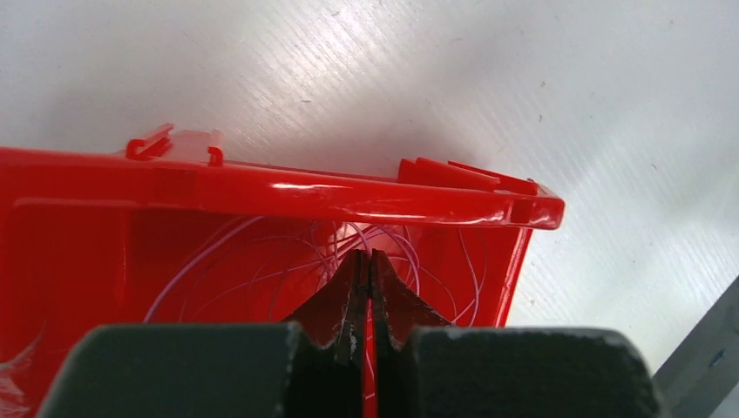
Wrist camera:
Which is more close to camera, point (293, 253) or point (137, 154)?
point (137, 154)
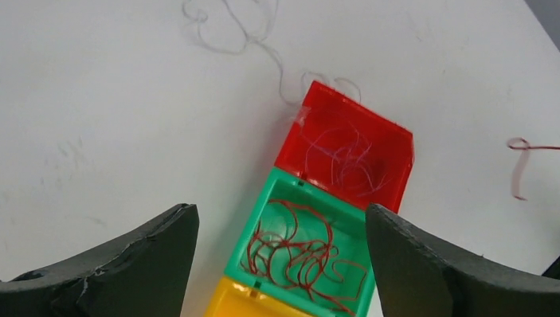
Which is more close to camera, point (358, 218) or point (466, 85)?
point (358, 218)
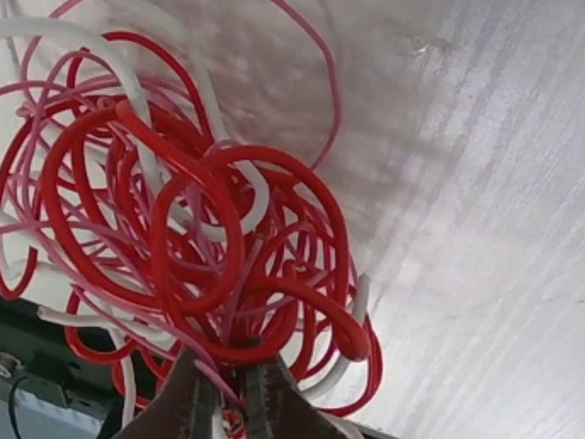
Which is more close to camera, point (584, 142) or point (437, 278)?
point (584, 142)
